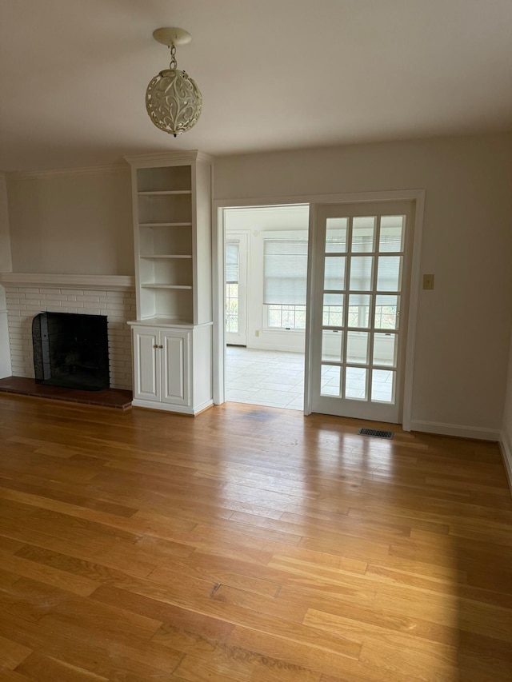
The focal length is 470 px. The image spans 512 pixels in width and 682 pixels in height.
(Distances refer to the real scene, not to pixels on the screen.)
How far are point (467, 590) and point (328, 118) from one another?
293 cm

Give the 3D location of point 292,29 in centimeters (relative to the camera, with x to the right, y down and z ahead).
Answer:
(16, -136, 203)

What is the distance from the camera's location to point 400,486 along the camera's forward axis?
3104mm

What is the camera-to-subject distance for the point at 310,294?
436cm

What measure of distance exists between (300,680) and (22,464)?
2570mm

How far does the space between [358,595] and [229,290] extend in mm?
6782

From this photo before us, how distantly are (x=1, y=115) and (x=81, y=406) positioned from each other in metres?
2.74

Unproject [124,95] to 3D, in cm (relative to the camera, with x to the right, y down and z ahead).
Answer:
(-80, -149, 283)

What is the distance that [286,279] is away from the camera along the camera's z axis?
26.0 ft

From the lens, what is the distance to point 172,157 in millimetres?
4281

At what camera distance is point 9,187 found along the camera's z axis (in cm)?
543

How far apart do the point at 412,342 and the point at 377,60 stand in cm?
231

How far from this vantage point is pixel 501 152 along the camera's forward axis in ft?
11.7

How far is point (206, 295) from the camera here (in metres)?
4.64

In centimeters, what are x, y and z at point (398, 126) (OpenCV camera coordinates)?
(105, -157, 341)

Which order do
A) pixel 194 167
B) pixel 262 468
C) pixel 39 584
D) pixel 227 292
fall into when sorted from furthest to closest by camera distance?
pixel 227 292 > pixel 194 167 > pixel 262 468 > pixel 39 584

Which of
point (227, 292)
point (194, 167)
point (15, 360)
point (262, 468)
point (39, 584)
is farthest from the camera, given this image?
point (227, 292)

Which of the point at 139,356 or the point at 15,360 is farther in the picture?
the point at 15,360

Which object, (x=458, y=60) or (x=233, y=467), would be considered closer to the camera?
(x=458, y=60)

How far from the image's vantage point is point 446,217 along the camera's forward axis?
12.4 ft

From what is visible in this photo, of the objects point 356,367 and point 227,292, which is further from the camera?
point 227,292

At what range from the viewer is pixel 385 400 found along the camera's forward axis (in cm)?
427

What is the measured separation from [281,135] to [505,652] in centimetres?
345
